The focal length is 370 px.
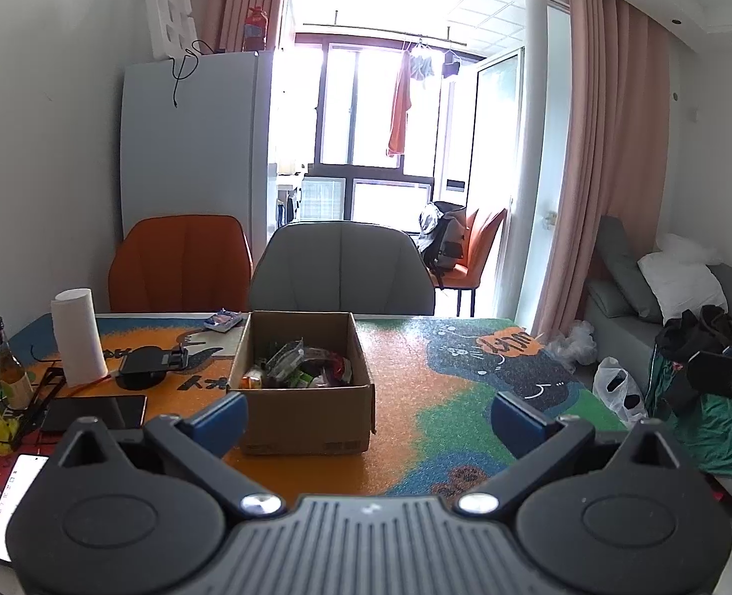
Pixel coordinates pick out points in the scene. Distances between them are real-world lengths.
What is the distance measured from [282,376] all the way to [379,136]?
323.5cm

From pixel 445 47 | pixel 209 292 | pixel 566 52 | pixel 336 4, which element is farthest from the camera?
pixel 445 47

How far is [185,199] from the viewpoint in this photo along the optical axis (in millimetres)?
1094

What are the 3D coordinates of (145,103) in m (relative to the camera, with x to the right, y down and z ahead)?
(-0.722, -0.640, 0.947)

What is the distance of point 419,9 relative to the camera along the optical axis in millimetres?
2198

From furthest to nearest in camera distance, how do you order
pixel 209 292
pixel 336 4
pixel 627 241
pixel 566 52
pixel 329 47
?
pixel 329 47, pixel 336 4, pixel 627 241, pixel 566 52, pixel 209 292

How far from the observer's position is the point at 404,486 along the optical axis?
0.38 m

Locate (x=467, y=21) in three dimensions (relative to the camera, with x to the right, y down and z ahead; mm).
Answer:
(781, -2166, 2258)

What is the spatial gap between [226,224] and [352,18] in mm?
2479

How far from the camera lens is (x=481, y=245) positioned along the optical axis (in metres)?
2.16

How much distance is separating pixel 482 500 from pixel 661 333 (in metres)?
2.06

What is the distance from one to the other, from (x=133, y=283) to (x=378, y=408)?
34.45 inches

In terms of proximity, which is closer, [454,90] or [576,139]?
[576,139]

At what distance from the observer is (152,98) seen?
3.108ft

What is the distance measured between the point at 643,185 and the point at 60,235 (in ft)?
9.77

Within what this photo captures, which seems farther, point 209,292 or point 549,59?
point 549,59

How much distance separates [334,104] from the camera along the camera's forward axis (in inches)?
122.53

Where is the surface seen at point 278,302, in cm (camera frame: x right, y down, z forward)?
(-21.6, 1.2, 91.2)

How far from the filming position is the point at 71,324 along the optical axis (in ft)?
1.44

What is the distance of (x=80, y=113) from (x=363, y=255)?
0.96m

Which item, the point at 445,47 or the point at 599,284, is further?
the point at 445,47

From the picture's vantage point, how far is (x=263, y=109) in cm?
104.3

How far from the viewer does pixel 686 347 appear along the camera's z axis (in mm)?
1255
